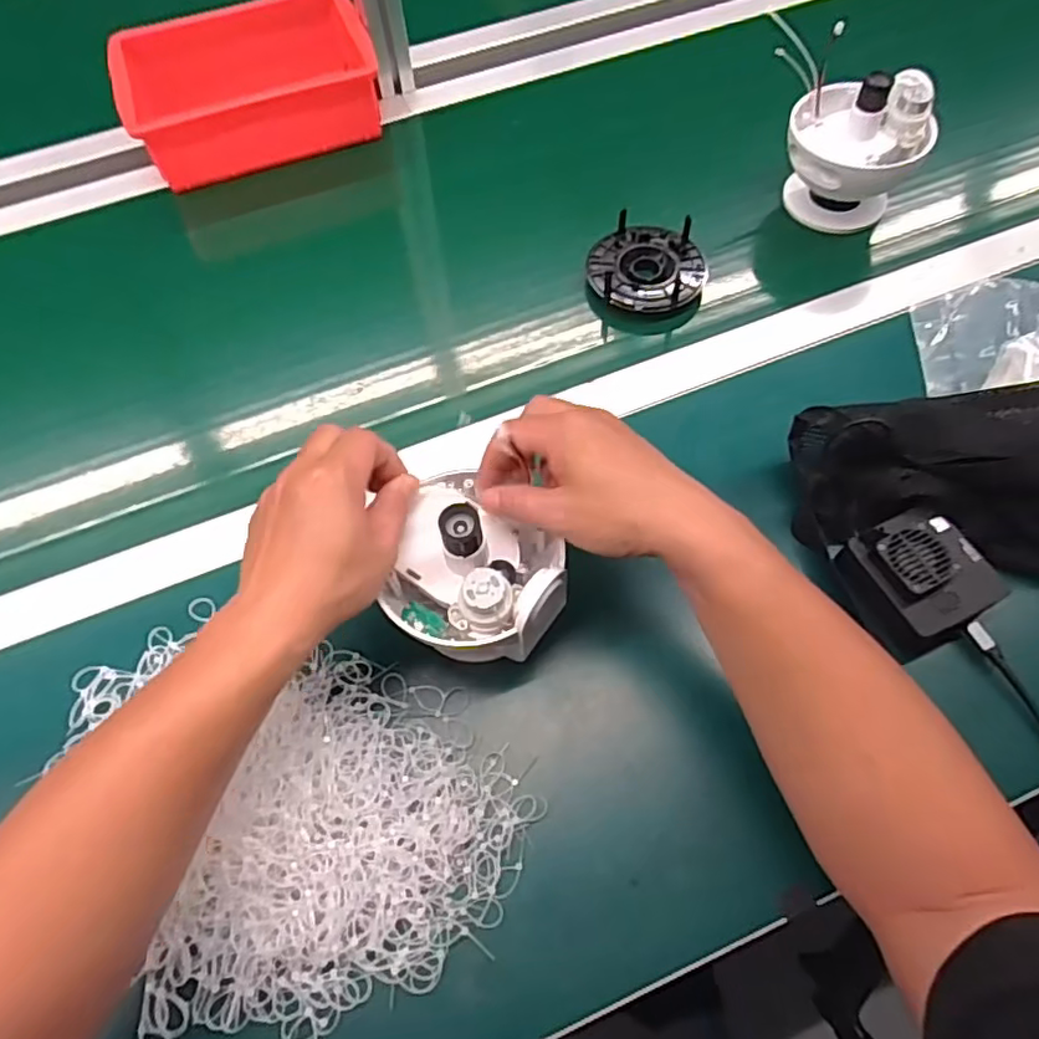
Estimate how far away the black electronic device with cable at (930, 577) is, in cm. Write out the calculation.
Edge pixels: (877, 524), (959, 636)
Actual span ≈ 9.1 cm
Apparent span = sqrt((959 - 877)^2 + (636 - 524)^2) = 139 px
Focal length ≈ 700 px
Depth = focal length * actual span / apparent span = 700 * 9.1 / 139 = 45.8 cm
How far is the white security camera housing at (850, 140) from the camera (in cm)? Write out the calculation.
Edge pixels: (866, 76), (866, 230)
Actual span ≈ 13.3 cm
Apparent span = 230 - 76 = 154 px
Depth = focal length * actual span / apparent span = 700 * 13.3 / 154 = 60.5 cm
